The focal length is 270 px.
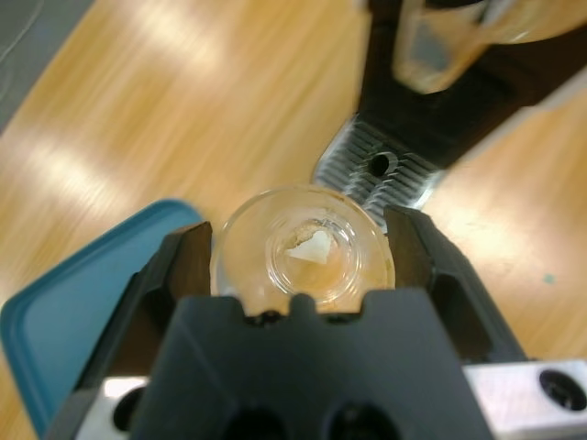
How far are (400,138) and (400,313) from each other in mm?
182

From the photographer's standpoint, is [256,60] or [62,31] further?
[62,31]

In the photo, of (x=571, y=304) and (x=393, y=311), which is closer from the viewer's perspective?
(x=393, y=311)

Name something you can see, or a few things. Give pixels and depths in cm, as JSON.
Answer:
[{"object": "metal drip tray", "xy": [381, 165], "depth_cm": 20.8}, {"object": "cup", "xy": [303, 240], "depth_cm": 19.0}]

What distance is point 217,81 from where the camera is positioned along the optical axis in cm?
25.9

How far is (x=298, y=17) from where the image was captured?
0.253m

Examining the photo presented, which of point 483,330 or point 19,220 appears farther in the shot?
point 19,220

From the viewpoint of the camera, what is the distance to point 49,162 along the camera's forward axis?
27.7 cm

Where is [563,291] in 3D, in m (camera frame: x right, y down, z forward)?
(0.205, 0.042, 0.207)

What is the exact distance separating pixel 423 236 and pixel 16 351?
1.261ft

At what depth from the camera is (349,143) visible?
21.2 centimetres

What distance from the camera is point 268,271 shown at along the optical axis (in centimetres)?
18.9

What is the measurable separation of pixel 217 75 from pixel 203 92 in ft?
0.069

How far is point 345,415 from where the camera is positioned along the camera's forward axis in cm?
4.2

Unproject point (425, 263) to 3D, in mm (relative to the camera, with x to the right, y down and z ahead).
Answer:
(37, 8, 81)

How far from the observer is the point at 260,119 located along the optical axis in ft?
0.823

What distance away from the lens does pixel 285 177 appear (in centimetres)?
24.4

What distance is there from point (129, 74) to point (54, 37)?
1596mm
